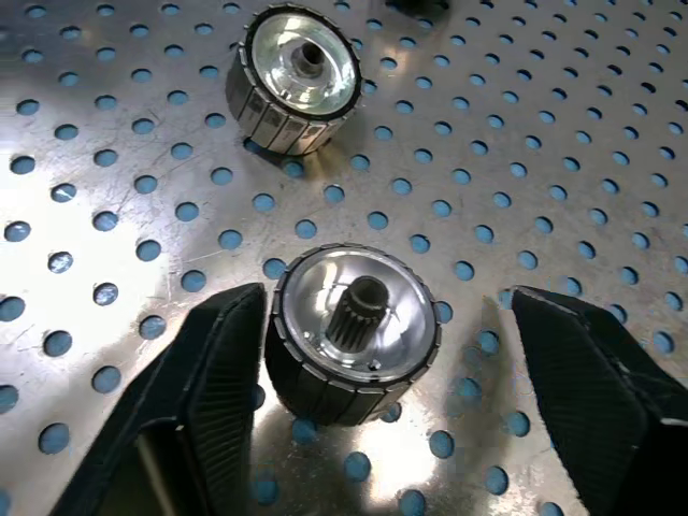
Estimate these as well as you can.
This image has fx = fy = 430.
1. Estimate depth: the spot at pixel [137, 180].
The spot at pixel [137, 180] sits about 4.6 inches away.
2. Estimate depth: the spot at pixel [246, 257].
The spot at pixel [246, 257] sits about 4.4 inches away.
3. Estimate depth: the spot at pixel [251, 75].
The spot at pixel [251, 75] sits about 4.2 inches away.
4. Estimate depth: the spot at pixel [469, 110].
The spot at pixel [469, 110] sits about 5.8 inches away.
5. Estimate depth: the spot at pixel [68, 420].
The spot at pixel [68, 420] sits about 3.5 inches away.
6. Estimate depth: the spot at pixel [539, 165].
The spot at pixel [539, 165] sits about 5.6 inches away.
